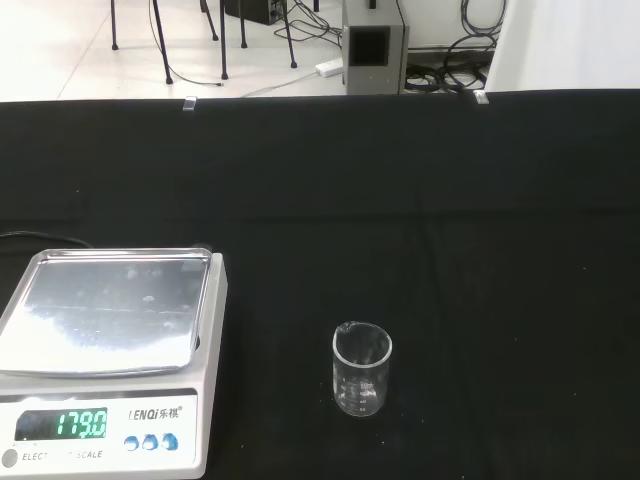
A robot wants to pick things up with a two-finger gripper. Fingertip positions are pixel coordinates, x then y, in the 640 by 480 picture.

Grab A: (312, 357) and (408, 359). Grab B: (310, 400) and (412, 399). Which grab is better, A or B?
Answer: A

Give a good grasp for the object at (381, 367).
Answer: [[321, 359], [401, 366]]

